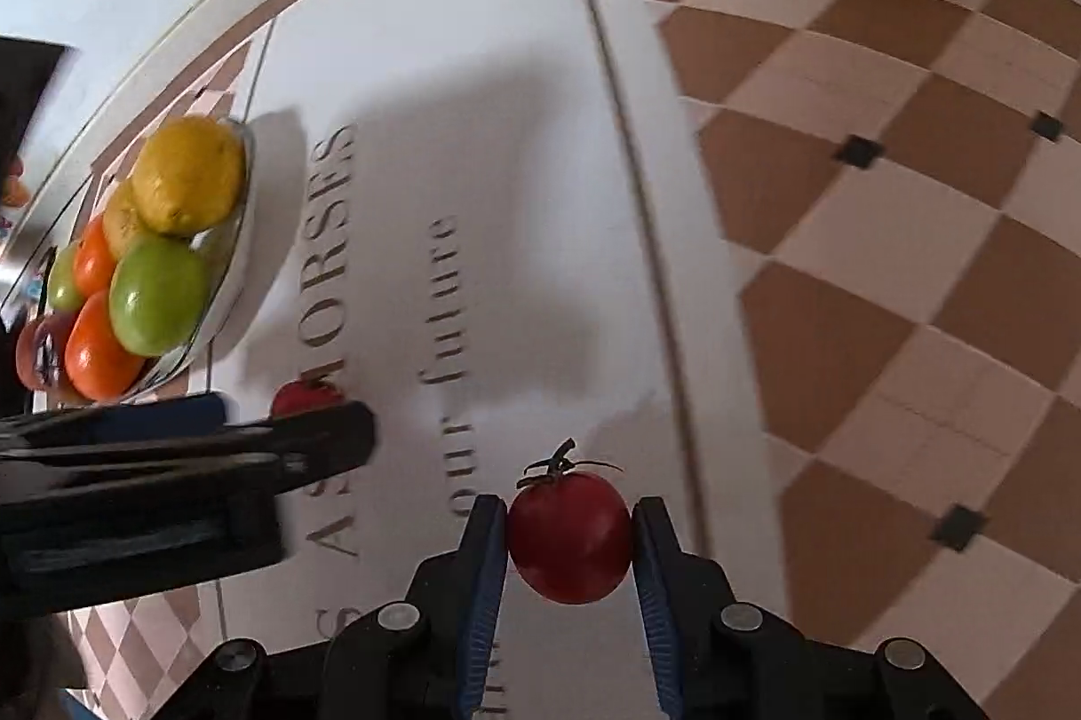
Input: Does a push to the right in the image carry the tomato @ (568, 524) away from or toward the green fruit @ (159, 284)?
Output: away from
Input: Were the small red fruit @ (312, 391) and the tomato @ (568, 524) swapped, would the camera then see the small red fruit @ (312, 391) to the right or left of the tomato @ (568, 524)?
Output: right
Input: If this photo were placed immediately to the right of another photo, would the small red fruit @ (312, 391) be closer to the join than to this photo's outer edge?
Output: yes
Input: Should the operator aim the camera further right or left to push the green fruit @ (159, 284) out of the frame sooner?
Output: right
